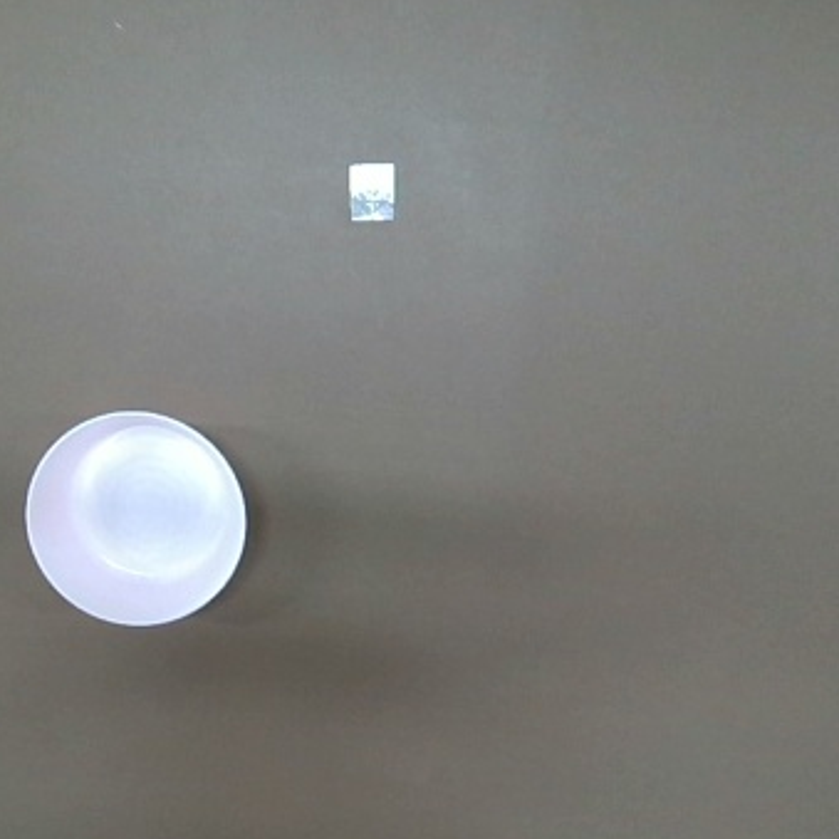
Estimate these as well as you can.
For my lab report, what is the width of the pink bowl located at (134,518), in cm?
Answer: Probably around 12.8 cm.
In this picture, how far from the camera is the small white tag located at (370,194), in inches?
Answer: About 21.0 in.
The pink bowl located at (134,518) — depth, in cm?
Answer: 57.2 cm.
